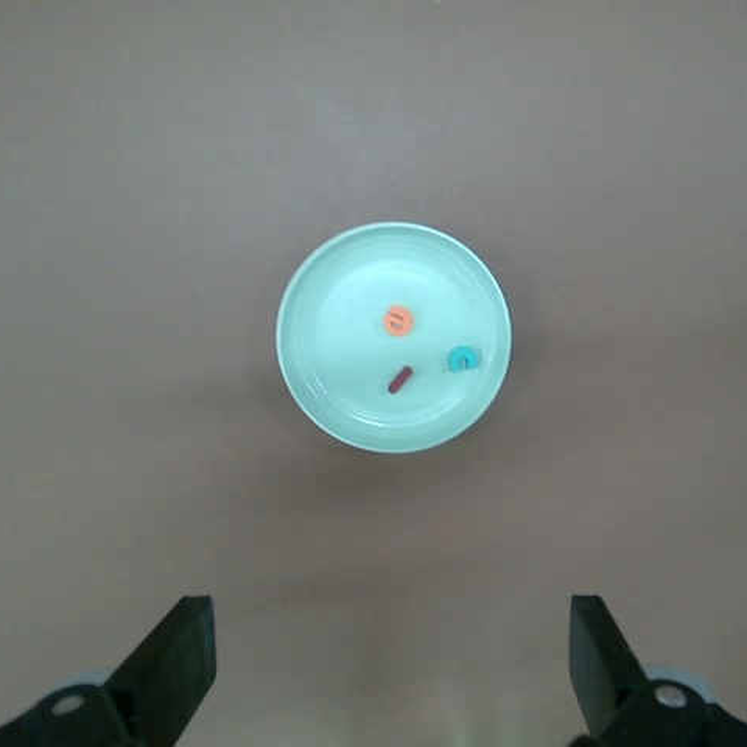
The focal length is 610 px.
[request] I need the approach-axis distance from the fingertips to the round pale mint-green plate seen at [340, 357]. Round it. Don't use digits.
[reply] fifteen inches
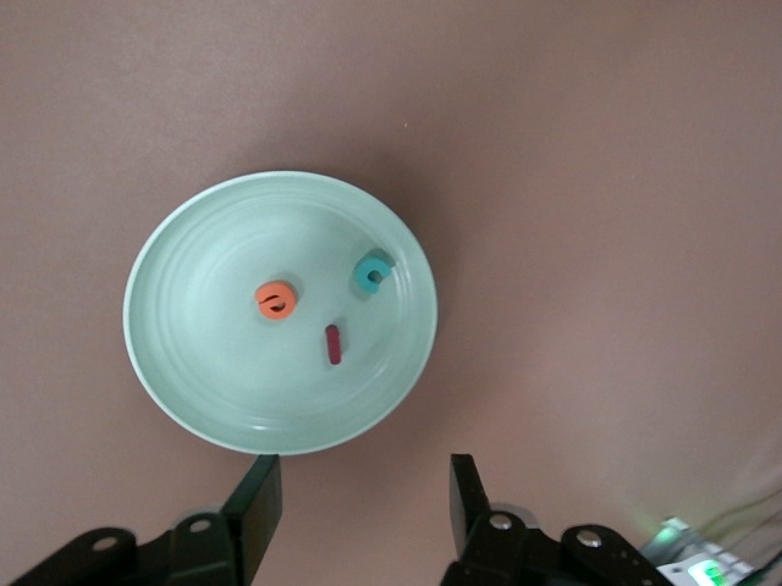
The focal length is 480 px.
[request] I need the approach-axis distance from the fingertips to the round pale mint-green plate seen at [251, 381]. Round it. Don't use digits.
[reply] seven inches
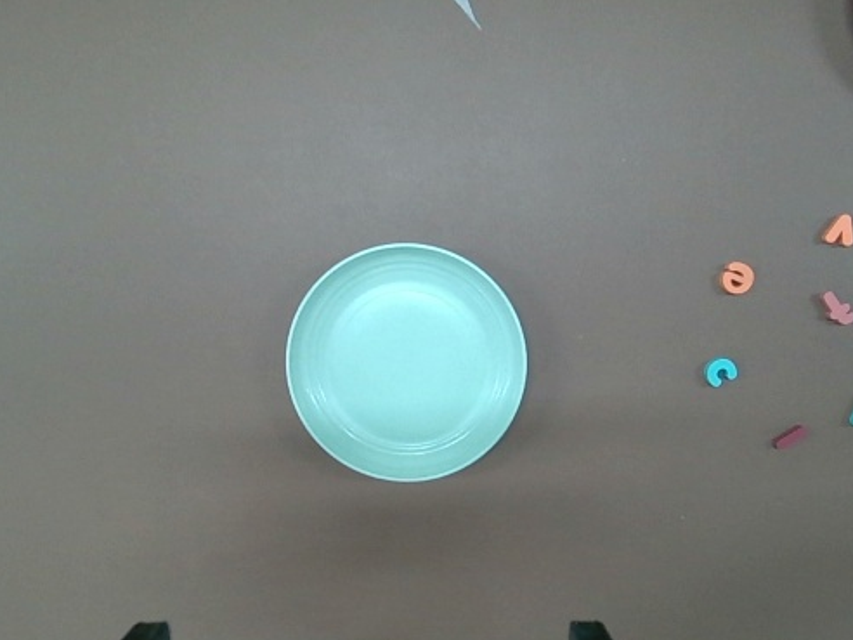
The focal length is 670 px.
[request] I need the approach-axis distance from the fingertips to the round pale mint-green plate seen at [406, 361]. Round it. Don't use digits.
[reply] sixteen inches
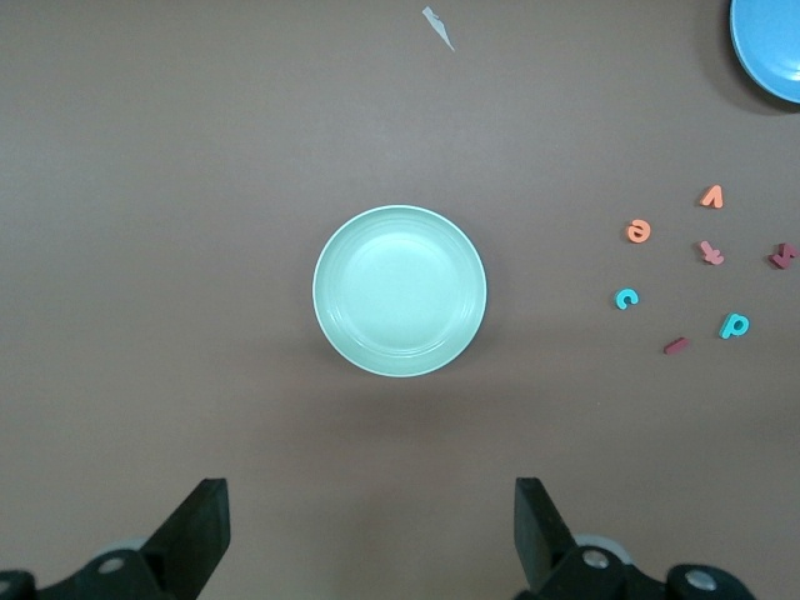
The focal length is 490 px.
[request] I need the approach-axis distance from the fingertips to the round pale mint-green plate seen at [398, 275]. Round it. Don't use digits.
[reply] sixteen inches
